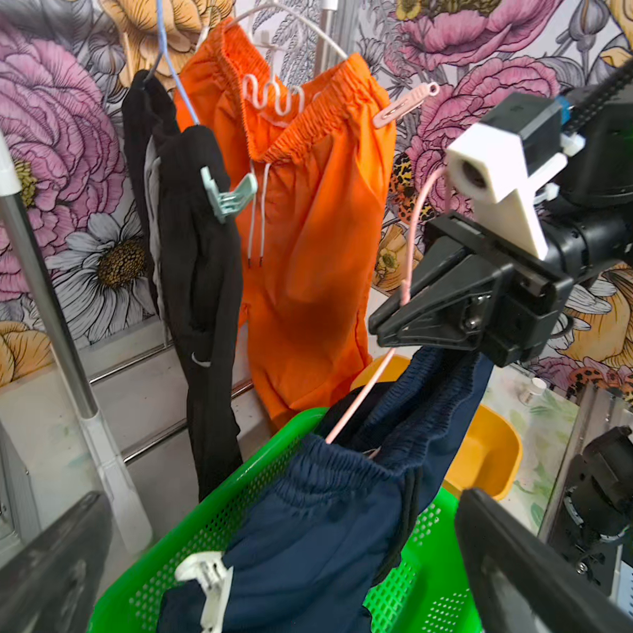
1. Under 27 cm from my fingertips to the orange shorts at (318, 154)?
No
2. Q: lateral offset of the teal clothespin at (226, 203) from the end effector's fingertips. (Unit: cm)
For the teal clothespin at (226, 203): 4.4 cm to the left.
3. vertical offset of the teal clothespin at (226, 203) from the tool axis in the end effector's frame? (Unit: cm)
The TCP, moving up or down in the end effector's frame to center on the teal clothespin at (226, 203), needs to go 3.5 cm up.
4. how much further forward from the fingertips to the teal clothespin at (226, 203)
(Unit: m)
Roughly 0.200 m.
